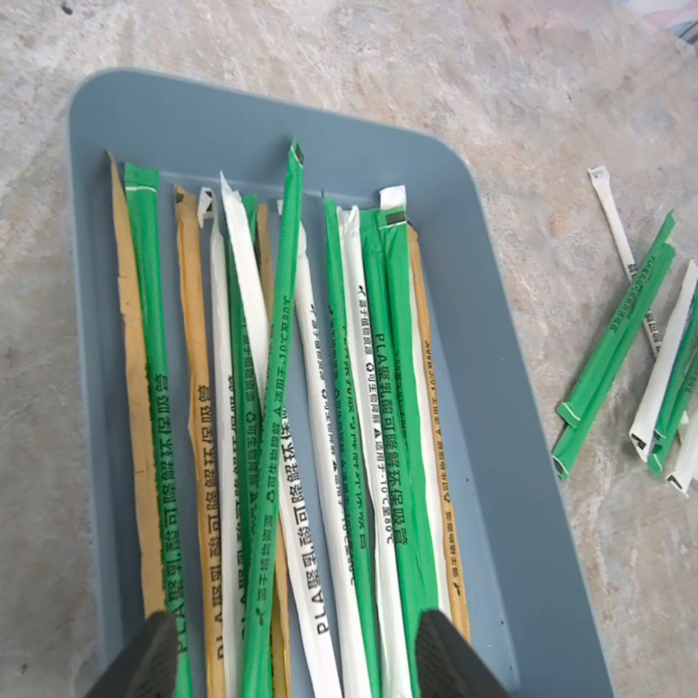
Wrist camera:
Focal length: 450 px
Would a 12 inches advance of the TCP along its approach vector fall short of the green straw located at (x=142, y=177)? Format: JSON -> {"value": false}
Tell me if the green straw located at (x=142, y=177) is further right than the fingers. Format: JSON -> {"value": false}
